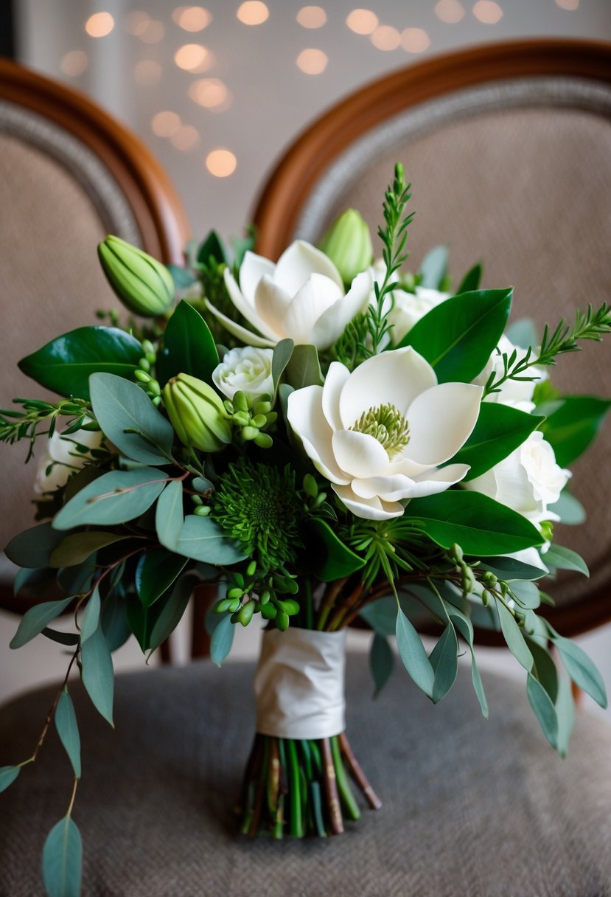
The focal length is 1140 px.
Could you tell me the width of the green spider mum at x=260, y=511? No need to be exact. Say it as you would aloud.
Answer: seven centimetres
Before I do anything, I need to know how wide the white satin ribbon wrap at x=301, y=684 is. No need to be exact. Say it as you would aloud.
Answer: seven centimetres
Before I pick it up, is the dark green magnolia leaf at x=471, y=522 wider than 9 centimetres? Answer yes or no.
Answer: no
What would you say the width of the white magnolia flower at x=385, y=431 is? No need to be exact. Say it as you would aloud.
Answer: twelve centimetres
